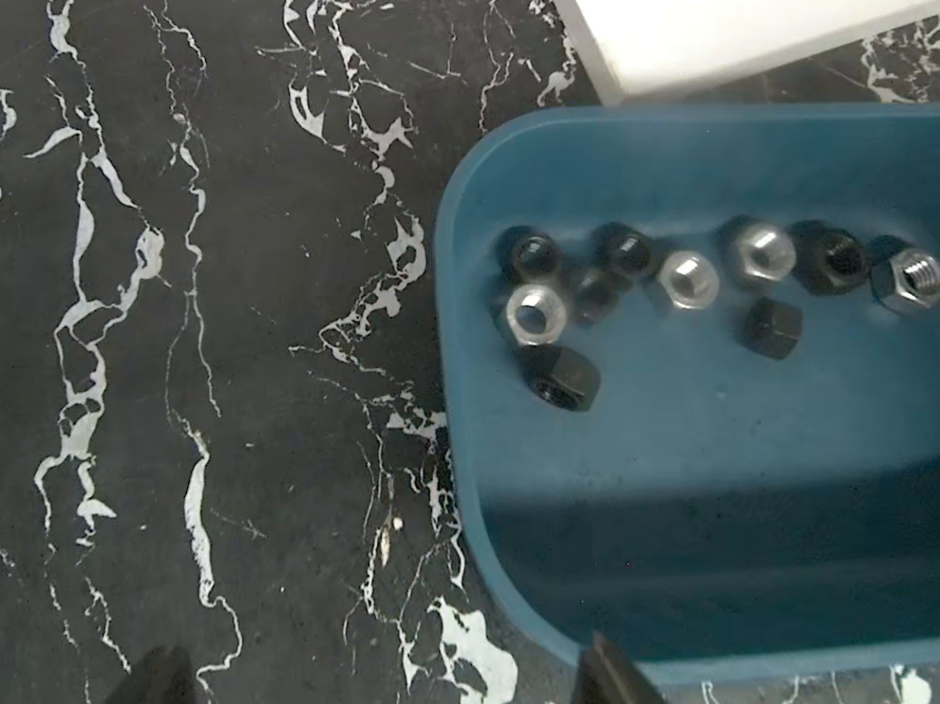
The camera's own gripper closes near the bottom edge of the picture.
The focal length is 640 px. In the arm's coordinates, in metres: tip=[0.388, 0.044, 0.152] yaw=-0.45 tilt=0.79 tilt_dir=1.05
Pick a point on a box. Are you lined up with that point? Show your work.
Box: pixel (779, 476)
Going straight down, the gripper lands at: (363, 596)
Offset right in the image ≈ 0.162 m
Offset up in the image ≈ 0.041 m
Image right, in the arm's axes = (cos(yaw), sin(yaw)) = (cos(-0.45), sin(-0.45)) = (0.900, -0.435)
Image up, in the arm's axes = (-sin(yaw), cos(yaw)) = (0.435, 0.900)
Move = offset right × image right + offset up × image up = 0.162 × (0.900, -0.435) + 0.041 × (0.435, 0.900) = (0.164, -0.034) m
Goal = tip + move = (0.388, 0.044) + (0.164, -0.034) = (0.552, 0.010) m
Distance to move = √(0.164² + (-0.034)²) = 0.167 m
Lined up (within 0.02 m)? 0.167 ≥ 0.02, so no
